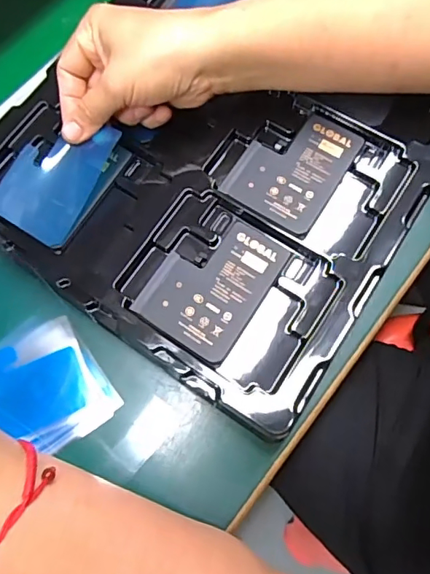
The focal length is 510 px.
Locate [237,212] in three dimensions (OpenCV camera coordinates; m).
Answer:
(0.015, -0.050, 0.340)

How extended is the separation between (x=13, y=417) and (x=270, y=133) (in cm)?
26.0

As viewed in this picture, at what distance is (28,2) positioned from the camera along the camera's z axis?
1.488ft

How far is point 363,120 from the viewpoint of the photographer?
0.360 meters

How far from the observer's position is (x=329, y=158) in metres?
0.353

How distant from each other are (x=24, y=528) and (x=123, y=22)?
0.912 ft

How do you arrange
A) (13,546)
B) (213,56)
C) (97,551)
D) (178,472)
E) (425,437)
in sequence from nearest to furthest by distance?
1. (13,546)
2. (97,551)
3. (213,56)
4. (178,472)
5. (425,437)

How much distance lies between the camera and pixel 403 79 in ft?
1.077

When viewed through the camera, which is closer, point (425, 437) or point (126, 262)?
point (126, 262)

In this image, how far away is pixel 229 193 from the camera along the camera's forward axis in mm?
344

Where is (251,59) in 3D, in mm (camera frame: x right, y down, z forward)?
(22, -139, 301)

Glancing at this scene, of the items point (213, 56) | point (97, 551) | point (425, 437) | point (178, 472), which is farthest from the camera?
point (425, 437)

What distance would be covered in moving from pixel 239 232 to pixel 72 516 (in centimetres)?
19.2

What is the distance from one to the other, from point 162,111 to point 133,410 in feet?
0.653

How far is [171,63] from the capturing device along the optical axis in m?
0.291

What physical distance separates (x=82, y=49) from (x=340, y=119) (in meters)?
0.184

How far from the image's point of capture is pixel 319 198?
344 mm

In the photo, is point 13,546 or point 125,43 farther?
point 125,43

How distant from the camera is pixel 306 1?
11.50 inches

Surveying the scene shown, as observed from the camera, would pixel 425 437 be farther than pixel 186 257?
Yes

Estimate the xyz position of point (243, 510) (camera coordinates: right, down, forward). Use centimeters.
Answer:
(1.6, 13.4, 32.0)

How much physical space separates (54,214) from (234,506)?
220mm

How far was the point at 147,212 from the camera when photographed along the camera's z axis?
1.116 ft
